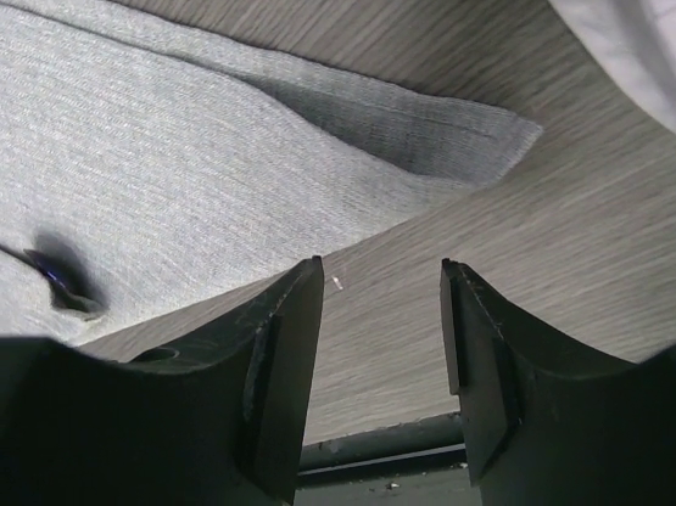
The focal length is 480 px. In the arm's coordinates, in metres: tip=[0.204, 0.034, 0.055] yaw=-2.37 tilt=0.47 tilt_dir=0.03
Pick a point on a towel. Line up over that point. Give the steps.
Towel: pixel (670, 1)
Spot straight below the gripper: (414, 219)
Gap right in the picture ~ 0.060 m
Gap up in the picture ~ 0.080 m
Picture right, in the arm's axes = (cos(yaw), sin(yaw)) = (cos(-2.37), sin(-2.37)) = (-0.717, -0.697)
Picture up, in the arm's axes = (-sin(yaw), cos(yaw)) = (0.697, -0.717)
Move = gap right * picture right + gap up * picture up = 0.060 * (-0.717, -0.697) + 0.080 * (0.697, -0.717) = (0.013, -0.099) m
Goal = tip + move = (0.204, 0.034) + (0.013, -0.099) = (0.217, -0.065) m
Length of the move = sqrt(0.013**2 + (-0.099)**2) = 0.100 m
Lined up before the move (within 0.02 m)? 0.100 >= 0.02, so no
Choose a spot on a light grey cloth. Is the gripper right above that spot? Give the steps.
Light grey cloth: pixel (196, 159)
Spot straight below the gripper: (414, 219)
Gap right in the picture ~ -0.105 m
Gap up in the picture ~ 0.001 m
Picture right, in the arm's axes = (cos(yaw), sin(yaw)) = (cos(-2.37), sin(-2.37)) = (-0.717, -0.697)
Picture up, in the arm's axes = (-sin(yaw), cos(yaw)) = (0.697, -0.717)
Move = gap right * picture right + gap up * picture up = -0.105 * (-0.717, -0.697) + 0.001 * (0.697, -0.717) = (0.076, 0.072) m
Goal = tip + move = (0.204, 0.034) + (0.076, 0.072) = (0.280, 0.106) m
Length of the move = sqrt(0.076**2 + 0.072**2) = 0.105 m
Lined up (within 0.02 m)? 0.105 >= 0.02, so no
